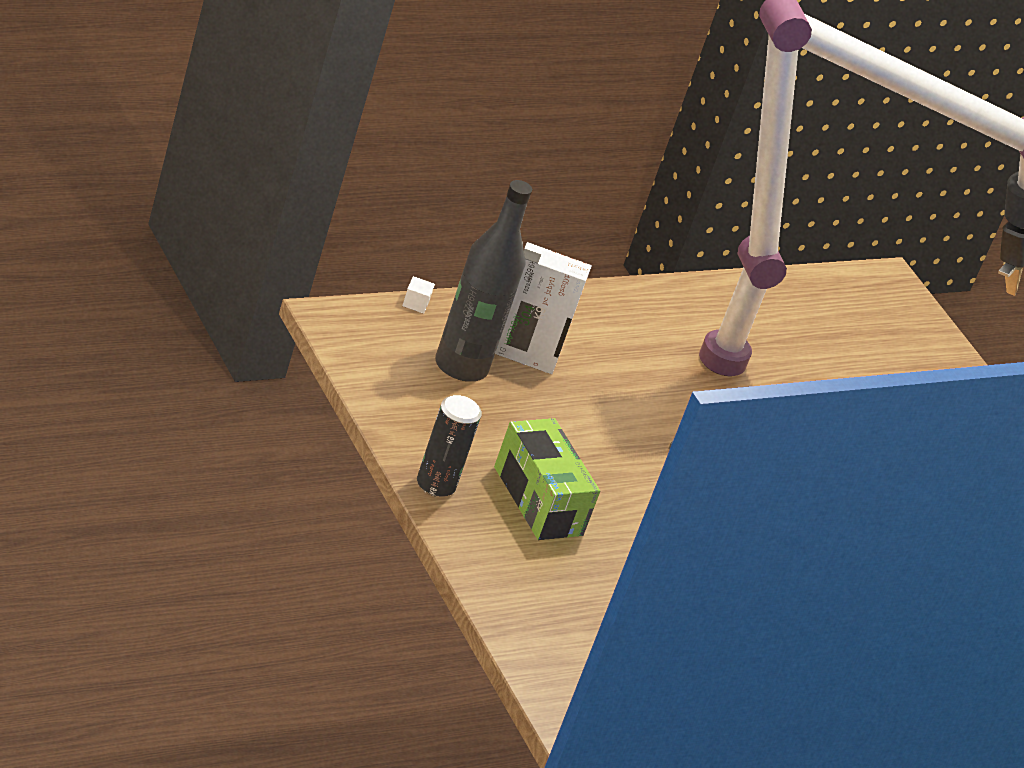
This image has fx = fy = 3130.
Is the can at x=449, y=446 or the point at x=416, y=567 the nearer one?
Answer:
can at x=449, y=446
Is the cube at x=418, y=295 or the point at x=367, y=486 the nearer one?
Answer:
cube at x=418, y=295
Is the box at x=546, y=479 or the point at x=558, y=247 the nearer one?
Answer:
box at x=546, y=479
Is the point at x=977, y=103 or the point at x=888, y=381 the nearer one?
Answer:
point at x=888, y=381
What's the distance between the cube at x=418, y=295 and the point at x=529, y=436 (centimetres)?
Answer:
36
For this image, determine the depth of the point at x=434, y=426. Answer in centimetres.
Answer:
398
